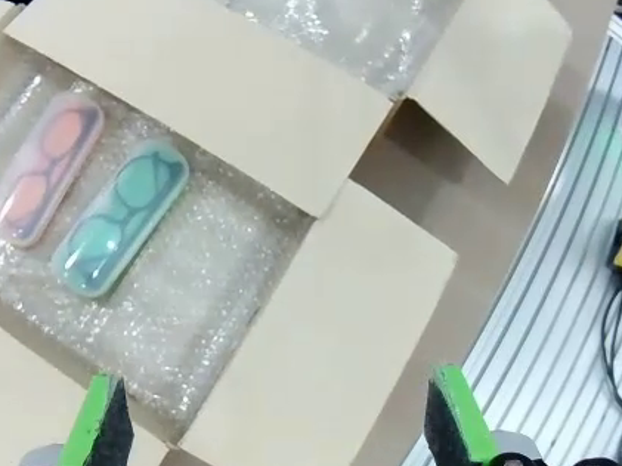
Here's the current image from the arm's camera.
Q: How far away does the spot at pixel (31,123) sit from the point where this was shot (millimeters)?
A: Around 507 millimeters.
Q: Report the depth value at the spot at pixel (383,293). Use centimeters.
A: Around 41.2 centimeters.
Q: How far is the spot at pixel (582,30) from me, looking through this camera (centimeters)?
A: Around 63.0 centimeters.
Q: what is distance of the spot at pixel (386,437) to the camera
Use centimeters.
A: Around 47.8 centimeters.
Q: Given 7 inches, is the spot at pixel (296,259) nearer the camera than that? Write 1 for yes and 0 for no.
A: 0
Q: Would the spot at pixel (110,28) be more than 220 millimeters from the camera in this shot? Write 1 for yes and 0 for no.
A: 1
